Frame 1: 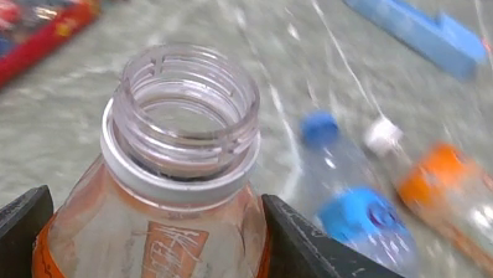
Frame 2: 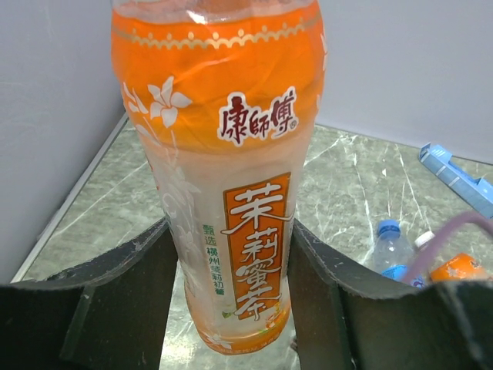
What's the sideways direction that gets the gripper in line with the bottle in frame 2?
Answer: right
